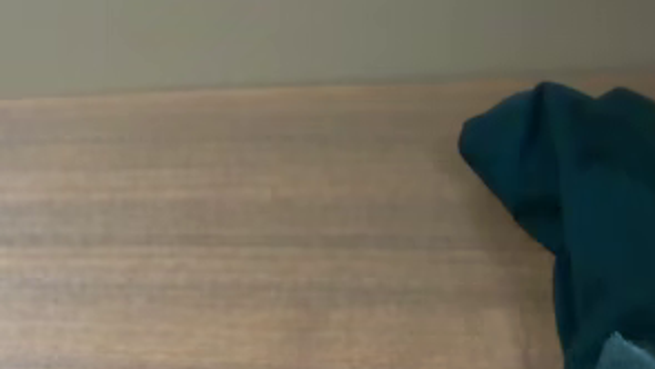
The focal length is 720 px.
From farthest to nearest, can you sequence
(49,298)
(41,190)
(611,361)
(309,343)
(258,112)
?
(258,112)
(41,190)
(49,298)
(309,343)
(611,361)

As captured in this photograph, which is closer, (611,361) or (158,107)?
(611,361)

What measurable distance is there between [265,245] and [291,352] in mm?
89

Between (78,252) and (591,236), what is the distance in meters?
0.289

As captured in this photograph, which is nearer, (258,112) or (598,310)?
(598,310)

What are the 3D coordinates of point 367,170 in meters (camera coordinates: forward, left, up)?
(0.503, -0.026, 0.011)

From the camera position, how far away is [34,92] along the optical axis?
64.1cm

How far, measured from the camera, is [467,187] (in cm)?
47.8

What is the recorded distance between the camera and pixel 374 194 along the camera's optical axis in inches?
18.71

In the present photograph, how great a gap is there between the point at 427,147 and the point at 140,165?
8.23 inches

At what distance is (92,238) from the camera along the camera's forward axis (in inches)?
17.67

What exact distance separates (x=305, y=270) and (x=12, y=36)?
14.79 inches

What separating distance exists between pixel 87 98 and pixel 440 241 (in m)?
0.362

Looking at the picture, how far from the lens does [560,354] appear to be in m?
0.355

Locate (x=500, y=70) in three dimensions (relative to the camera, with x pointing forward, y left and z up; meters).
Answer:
(0.621, -0.146, 0.098)

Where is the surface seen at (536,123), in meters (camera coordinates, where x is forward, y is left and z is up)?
(0.429, -0.120, 0.036)

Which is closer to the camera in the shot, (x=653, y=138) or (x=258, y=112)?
(x=653, y=138)

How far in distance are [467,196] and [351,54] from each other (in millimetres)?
201

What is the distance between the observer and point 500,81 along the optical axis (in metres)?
0.609

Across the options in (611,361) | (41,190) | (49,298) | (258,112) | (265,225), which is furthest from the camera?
(258,112)

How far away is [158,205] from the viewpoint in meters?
0.478

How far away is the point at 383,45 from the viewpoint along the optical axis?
61.1cm

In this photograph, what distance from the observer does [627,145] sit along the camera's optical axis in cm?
39.9
